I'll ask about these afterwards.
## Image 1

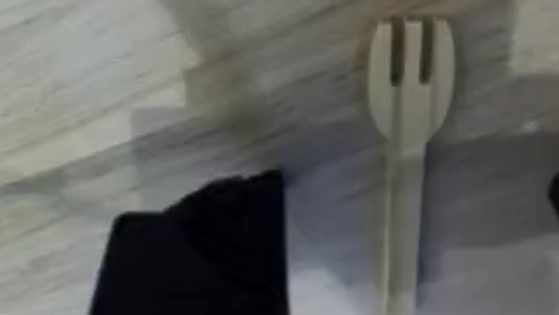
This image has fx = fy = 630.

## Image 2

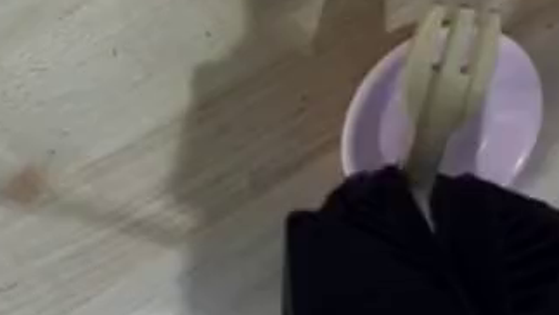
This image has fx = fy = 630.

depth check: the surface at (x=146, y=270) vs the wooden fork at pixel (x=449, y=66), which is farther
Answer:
the surface at (x=146, y=270)
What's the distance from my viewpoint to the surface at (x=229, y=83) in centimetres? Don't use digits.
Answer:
twenty-one centimetres
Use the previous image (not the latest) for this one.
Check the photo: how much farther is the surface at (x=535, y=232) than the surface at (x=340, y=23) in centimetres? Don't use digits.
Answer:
four centimetres
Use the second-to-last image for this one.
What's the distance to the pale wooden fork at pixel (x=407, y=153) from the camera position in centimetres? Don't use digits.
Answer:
twenty centimetres
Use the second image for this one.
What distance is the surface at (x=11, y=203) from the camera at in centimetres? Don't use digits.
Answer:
twenty-one centimetres
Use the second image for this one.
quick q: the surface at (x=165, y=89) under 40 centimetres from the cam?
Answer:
yes
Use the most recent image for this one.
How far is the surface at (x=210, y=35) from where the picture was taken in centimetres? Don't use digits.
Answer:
twenty-one centimetres
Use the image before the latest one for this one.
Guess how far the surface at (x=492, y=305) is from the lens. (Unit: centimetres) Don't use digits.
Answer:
twenty-four centimetres
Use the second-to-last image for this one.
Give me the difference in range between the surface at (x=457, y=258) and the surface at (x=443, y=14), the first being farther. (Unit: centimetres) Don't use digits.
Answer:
four centimetres
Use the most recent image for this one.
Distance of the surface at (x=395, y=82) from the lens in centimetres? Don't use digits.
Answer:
twenty-one centimetres
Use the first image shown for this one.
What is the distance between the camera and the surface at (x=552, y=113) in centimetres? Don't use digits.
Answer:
twenty centimetres
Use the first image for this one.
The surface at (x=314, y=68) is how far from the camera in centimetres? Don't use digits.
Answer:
nineteen centimetres
